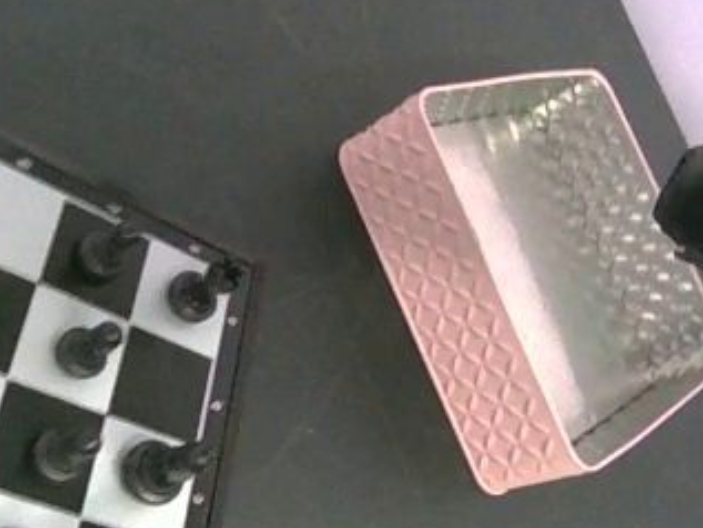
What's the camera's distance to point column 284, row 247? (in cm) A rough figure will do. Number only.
35
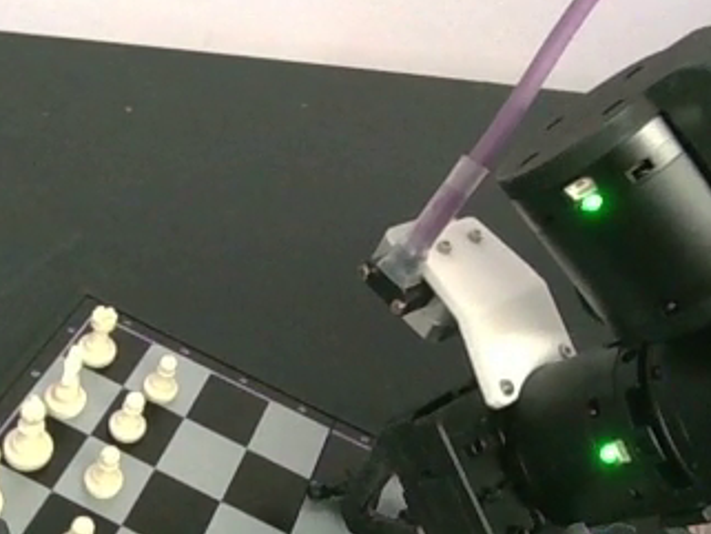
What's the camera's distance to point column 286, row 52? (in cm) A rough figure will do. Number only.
73
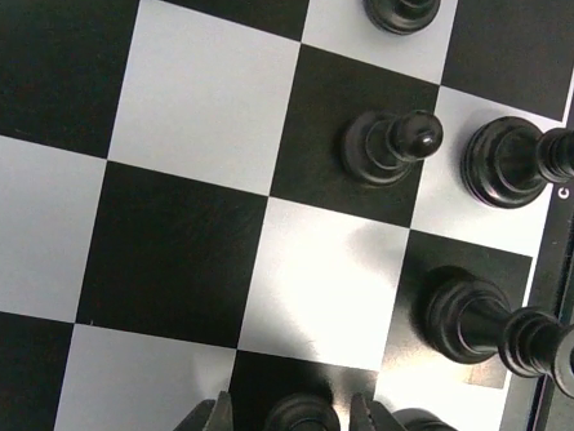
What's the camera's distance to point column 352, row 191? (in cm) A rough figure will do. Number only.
11
